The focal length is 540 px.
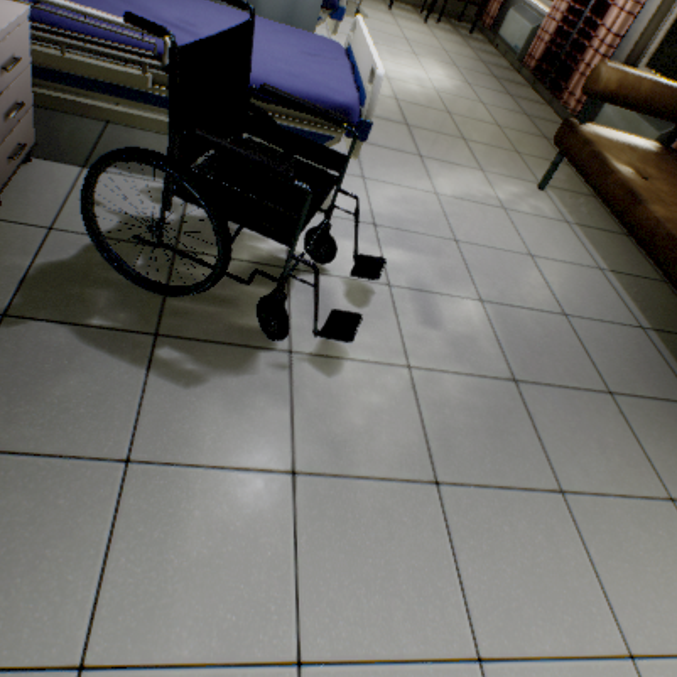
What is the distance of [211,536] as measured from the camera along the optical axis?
160 cm

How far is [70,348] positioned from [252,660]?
1.10 metres

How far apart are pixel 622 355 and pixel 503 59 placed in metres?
5.26

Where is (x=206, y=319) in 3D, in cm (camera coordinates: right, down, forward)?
(-51, -8, 211)

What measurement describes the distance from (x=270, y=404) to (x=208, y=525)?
18.2 inches

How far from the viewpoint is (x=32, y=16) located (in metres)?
2.06

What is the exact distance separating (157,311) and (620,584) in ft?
6.04

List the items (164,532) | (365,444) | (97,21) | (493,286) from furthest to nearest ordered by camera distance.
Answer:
(493,286) > (97,21) > (365,444) > (164,532)

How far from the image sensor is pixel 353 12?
602cm

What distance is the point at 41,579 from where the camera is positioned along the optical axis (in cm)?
141

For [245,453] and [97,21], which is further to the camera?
[97,21]

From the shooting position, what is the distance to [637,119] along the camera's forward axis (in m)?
4.25

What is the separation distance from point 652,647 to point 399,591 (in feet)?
2.65

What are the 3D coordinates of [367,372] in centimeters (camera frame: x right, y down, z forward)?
(11, 12, 218)

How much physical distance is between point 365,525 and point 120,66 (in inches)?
82.4

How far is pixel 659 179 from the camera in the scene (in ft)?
10.5

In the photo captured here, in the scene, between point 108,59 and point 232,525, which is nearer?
point 232,525

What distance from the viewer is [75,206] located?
231 cm

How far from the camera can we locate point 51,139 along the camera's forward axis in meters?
2.59

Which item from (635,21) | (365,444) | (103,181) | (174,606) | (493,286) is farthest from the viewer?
(635,21)

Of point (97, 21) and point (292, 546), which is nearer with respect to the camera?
point (292, 546)

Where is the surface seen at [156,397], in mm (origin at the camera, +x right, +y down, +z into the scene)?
(-600, 181, 1823)

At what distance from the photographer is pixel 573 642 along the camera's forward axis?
1714 millimetres
